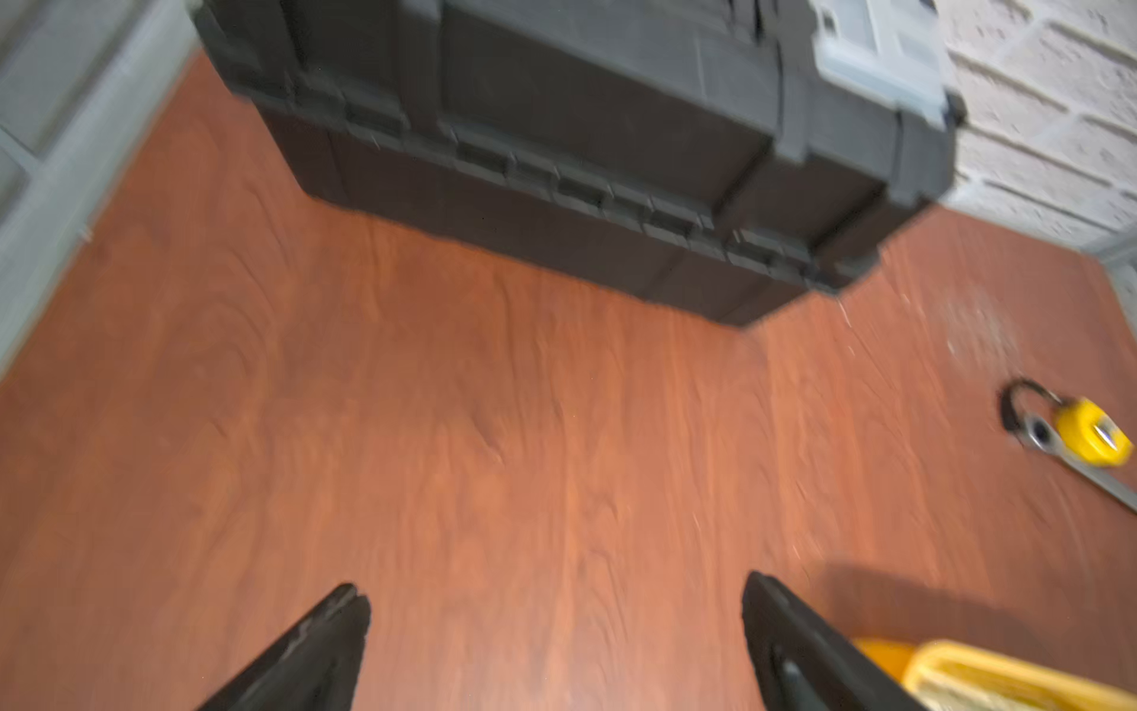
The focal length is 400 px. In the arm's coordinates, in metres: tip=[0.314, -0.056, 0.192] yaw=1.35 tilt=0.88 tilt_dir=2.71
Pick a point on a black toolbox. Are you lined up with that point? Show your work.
Black toolbox: pixel (637, 144)
Spot straight below the gripper: (492, 553)
Error right in the image ≈ 0.052 m
Error up in the image ≈ 0.189 m
Image right, in the arm's axes = (cos(yaw), sin(yaw)) = (cos(1.35), sin(1.35)) = (0.219, 0.976)
Image up, in the arm's axes = (-sin(yaw), cos(yaw)) = (-0.976, 0.219)
Move = error right * image right + error up * image up = 0.052 * (0.219, 0.976) + 0.189 * (-0.976, 0.219) = (-0.173, 0.092) m
New position = tip + move = (0.314, -0.056) + (-0.173, 0.092) = (0.141, 0.036) m
Length of the move = sqrt((-0.173)^2 + 0.092^2) = 0.196 m
Lined up (within 0.02 m)? 0.196 >= 0.02, so no
